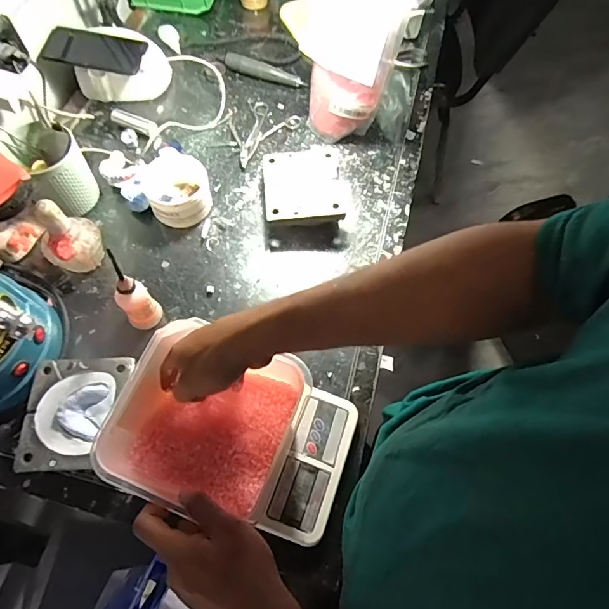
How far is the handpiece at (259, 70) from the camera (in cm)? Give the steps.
Opposite edges: (223, 58), (304, 84)
True size ≈ 16.0 cm
Apparent size = √((304 − 223)² + (84 − 58)²) = 85 px
Focal length ≈ 440 px
Depth = focal length × true size / apparent size = 440 × 16.0 / 85 = 82.8 cm
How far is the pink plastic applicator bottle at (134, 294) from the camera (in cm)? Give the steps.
Opposite edges: (106, 251), (162, 318)
True size ≈ 11.2 cm
Apparent size = √((162 − 106)² + (318 − 251)²) = 87 px
Depth = focal length × true size / apparent size = 440 × 11.2 / 87 = 56.6 cm
